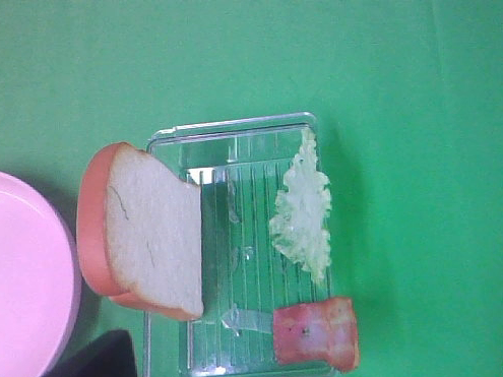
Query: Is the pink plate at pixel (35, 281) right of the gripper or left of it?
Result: left
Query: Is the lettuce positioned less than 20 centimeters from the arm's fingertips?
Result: No
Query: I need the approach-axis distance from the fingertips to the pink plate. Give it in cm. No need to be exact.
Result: 28
